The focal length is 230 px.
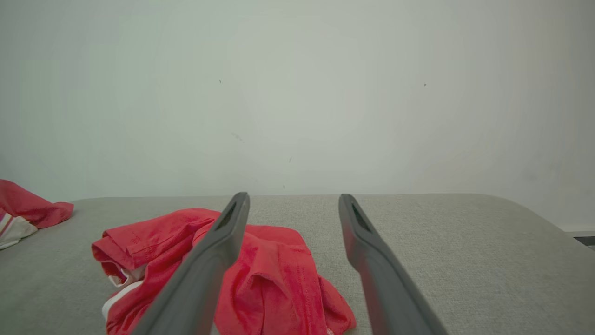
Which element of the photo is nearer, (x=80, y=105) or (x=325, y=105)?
(x=325, y=105)

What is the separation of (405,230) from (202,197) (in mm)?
395

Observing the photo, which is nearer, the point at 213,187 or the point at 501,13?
the point at 501,13

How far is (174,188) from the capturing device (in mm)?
799

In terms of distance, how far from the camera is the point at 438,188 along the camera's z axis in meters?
0.683

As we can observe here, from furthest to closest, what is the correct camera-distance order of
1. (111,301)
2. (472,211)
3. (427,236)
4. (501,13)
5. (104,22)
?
1. (104,22)
2. (501,13)
3. (472,211)
4. (427,236)
5. (111,301)

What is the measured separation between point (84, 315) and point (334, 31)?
0.694m

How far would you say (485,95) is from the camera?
0.571 metres

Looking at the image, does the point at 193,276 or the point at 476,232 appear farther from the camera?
the point at 476,232

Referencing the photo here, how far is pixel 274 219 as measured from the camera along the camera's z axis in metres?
0.365

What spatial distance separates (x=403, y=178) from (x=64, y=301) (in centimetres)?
74.6

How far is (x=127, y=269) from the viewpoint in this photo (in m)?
0.214

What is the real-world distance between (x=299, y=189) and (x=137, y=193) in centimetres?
59.8

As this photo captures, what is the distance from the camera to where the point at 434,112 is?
60.3 cm

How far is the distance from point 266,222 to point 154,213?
0.222m

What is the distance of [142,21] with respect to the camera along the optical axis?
1.991 feet

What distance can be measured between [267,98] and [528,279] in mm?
634

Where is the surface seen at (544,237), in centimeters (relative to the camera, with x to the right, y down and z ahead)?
(34.0, 7.2, 29.7)

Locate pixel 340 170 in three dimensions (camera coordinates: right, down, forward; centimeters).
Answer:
(13.1, -4.6, 69.9)

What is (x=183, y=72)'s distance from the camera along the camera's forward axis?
2.117 feet

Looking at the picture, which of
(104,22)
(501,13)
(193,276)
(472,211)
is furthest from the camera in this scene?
(104,22)

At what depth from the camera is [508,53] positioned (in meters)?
0.529

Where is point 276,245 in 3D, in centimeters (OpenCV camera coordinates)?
(-2.0, 5.9, 22.0)
